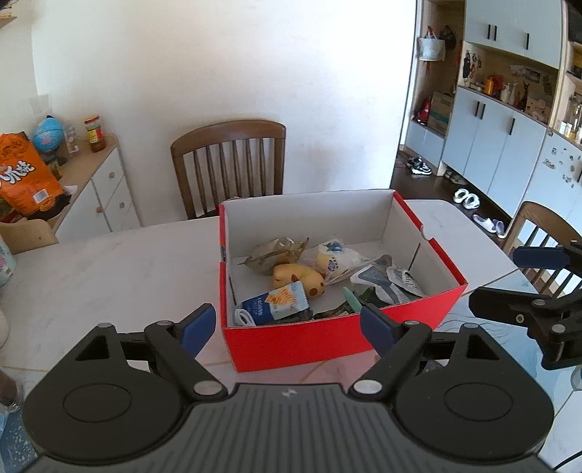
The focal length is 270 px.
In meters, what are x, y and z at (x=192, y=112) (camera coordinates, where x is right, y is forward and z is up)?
(-0.365, 0.914, 0.494)

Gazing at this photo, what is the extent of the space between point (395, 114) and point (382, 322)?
1275mm

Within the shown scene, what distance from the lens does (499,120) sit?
1487 millimetres

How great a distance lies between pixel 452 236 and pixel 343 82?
0.810 meters

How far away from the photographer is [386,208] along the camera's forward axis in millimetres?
430

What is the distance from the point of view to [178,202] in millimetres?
1139

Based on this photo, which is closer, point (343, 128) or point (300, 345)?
point (300, 345)

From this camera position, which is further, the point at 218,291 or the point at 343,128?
the point at 343,128

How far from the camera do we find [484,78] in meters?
1.665

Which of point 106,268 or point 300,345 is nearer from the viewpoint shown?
point 300,345

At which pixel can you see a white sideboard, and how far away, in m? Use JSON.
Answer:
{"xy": [98, 189], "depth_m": 0.701}

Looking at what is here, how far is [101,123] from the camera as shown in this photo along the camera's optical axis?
2.657ft

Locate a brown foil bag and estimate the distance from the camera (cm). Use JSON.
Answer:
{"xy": [273, 250], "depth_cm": 37.5}

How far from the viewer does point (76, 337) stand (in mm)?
299

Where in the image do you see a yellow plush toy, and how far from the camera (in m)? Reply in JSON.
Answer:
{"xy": [298, 278], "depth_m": 0.354}

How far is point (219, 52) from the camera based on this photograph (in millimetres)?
790

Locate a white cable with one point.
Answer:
(242, 316)

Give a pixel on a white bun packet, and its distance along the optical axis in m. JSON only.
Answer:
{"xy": [335, 256], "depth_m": 0.373}

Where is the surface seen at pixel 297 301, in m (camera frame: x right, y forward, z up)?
(0.011, 0.319, -0.071)

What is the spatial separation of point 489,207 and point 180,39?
2483mm

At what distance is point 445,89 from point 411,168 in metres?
0.966

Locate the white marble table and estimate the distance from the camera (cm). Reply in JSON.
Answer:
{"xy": [108, 269], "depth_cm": 40.9}

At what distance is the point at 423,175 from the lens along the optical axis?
242.0cm
